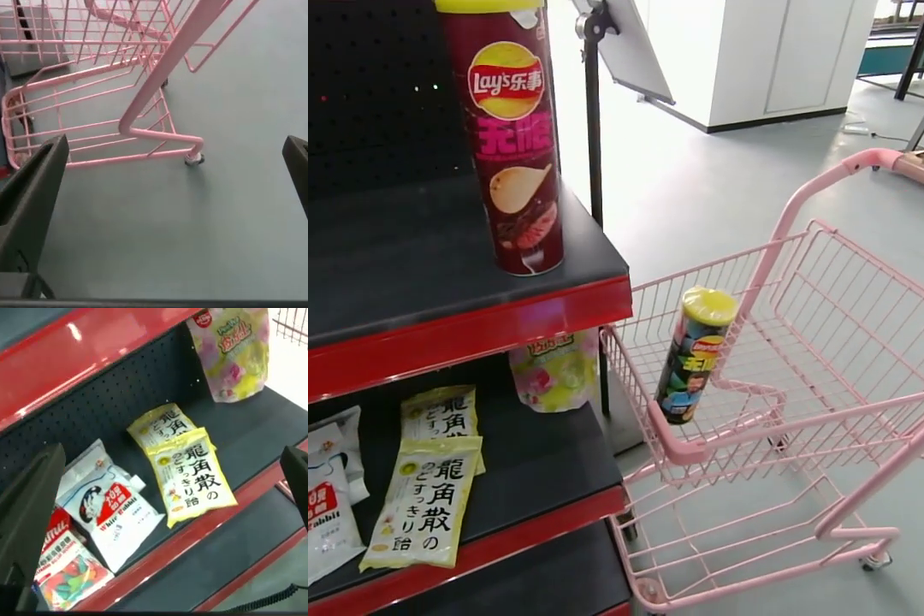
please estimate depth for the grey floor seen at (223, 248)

roughly 102.8 centimetres

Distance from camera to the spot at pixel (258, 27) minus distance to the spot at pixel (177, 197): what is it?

roughly 30.5 centimetres

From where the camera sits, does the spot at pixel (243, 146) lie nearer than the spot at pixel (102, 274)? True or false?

false

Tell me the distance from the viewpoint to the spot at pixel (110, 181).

roughly 101.9 centimetres

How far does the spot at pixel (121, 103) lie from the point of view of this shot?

roughly 109.6 centimetres

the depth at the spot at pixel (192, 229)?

roughly 102.7 centimetres

